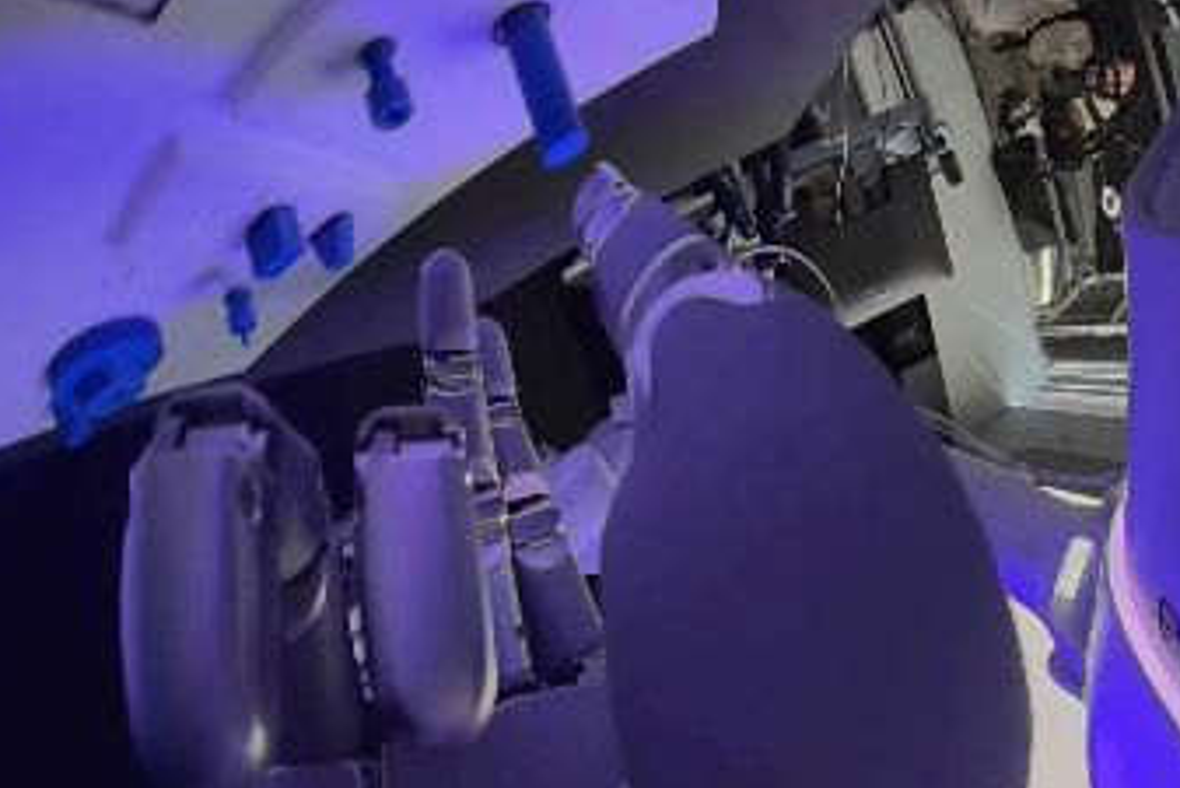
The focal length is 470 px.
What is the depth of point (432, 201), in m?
0.25
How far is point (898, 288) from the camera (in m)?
1.29
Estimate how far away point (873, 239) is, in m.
1.28
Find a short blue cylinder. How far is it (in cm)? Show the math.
Pixel: (526, 29)
Edge pixels: (518, 9), (565, 163)
Size in pixels = √((565 − 518)² + (163 − 9)²) = 161 px
Real size ≈ 4.7 cm
Depth = focal length × real size / size in pixels = 470 × 4.7 / 161 = 13.7 cm
